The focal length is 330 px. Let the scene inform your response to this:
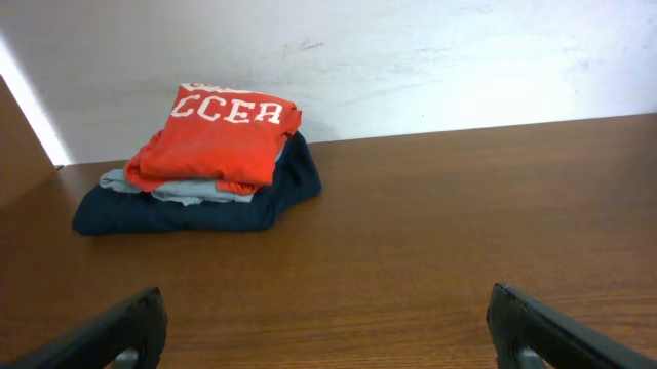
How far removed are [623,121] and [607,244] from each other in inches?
14.76

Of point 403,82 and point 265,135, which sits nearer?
point 265,135

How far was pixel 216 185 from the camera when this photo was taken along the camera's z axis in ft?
1.273

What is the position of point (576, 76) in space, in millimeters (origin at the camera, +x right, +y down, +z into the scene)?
(421, -186, 563)

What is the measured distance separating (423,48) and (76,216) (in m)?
0.558

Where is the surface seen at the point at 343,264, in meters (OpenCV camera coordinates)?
(0.014, 0.083, 0.345)

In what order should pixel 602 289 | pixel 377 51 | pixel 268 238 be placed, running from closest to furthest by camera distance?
pixel 602 289 < pixel 268 238 < pixel 377 51

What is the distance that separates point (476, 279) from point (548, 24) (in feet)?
1.492

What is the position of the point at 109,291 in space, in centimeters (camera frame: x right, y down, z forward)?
(-23.1, 11.2, 34.5)

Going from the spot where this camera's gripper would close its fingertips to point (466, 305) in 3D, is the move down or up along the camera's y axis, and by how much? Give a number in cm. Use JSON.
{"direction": "down", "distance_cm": 7.1}

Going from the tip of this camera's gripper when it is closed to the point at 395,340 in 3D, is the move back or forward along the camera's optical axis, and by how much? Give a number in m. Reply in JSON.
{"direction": "forward", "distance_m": 0.171}

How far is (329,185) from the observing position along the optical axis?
491 mm

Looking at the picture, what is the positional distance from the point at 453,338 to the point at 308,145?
43.4cm

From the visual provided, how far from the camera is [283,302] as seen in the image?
12.22 inches

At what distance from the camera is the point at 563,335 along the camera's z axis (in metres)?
0.066

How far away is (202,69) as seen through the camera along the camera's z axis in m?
0.570

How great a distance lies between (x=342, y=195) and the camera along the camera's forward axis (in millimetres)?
462

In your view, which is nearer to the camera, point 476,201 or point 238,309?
point 238,309

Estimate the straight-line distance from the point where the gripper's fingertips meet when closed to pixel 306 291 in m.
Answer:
0.236

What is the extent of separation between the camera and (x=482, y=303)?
0.945 feet

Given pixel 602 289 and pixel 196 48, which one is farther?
pixel 196 48

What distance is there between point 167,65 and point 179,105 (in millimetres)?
149

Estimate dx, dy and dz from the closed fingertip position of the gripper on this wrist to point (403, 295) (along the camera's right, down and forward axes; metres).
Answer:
(0.069, 0.067, 0.209)

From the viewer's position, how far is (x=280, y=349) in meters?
0.270

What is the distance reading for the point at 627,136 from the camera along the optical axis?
52.3 centimetres

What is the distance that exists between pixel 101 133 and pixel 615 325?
79.2cm

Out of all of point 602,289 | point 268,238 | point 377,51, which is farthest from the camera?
point 377,51
